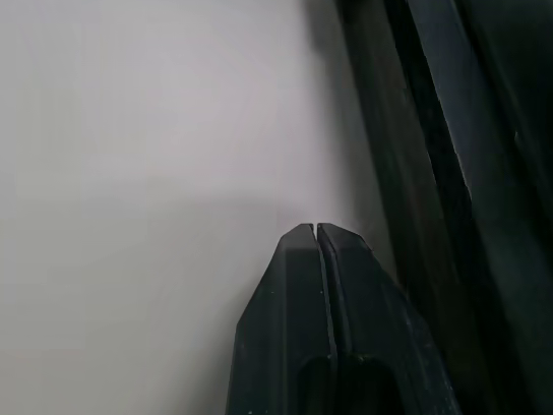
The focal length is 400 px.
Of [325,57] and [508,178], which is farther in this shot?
[325,57]

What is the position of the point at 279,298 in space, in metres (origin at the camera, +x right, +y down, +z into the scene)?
(0.000, 0.015, 0.066)

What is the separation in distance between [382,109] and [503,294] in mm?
55

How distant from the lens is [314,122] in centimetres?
11.9

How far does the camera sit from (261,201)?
10.6 centimetres

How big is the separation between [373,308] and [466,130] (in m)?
0.04

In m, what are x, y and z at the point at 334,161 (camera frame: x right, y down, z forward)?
(0.017, -0.013, 0.114)

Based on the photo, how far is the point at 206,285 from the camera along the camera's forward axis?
97mm

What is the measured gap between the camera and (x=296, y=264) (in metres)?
0.07

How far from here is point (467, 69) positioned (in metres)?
0.09

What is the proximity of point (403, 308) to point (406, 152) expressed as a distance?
1.66 inches

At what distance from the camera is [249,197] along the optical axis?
4.19 inches

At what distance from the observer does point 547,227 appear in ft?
0.23

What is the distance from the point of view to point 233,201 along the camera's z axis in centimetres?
10.6

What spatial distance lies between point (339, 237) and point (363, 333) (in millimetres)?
24

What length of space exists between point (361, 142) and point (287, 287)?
0.210 feet

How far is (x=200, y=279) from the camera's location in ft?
0.32

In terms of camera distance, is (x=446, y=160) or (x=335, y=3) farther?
(x=335, y=3)

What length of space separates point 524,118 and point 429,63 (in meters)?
0.03

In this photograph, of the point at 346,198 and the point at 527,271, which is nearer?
the point at 527,271

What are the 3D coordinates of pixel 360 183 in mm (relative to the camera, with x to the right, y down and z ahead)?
(24, -7, 112)
